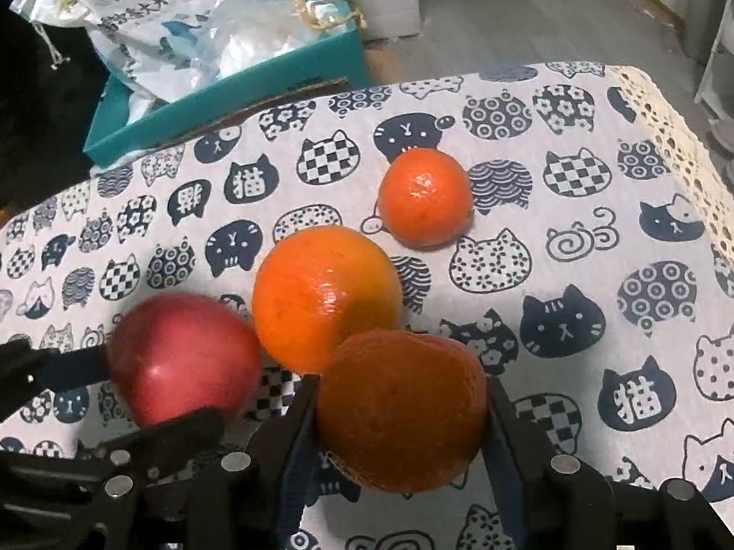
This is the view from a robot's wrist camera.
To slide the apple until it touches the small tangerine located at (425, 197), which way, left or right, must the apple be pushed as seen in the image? right
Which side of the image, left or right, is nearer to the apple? left
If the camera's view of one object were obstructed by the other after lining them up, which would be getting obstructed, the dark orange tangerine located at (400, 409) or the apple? the apple
